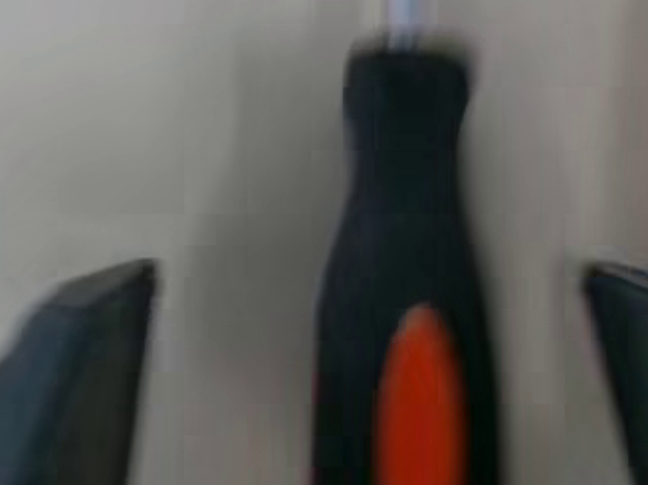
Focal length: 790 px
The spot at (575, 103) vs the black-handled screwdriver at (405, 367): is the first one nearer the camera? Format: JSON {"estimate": false}
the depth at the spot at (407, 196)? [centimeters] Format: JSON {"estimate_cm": 10.0}
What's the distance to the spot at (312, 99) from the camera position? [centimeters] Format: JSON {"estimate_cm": 11.5}
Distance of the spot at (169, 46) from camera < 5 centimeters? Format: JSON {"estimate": false}
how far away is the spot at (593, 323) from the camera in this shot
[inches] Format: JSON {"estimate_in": 4.0}
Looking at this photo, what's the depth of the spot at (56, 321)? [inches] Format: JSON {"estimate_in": 3.0}
